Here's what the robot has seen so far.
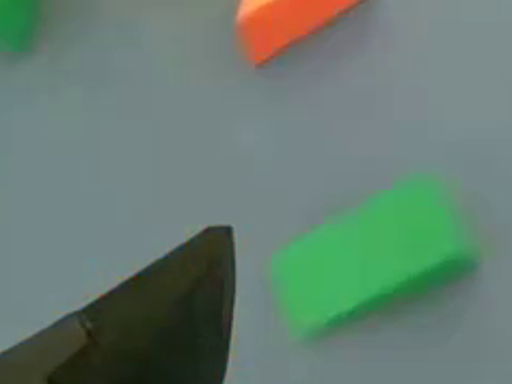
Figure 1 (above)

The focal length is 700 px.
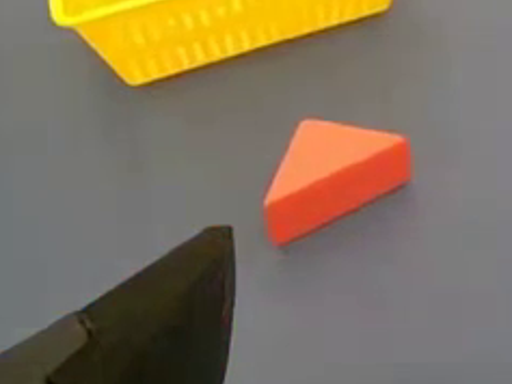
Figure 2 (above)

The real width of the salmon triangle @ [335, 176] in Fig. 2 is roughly 5 centimetres.
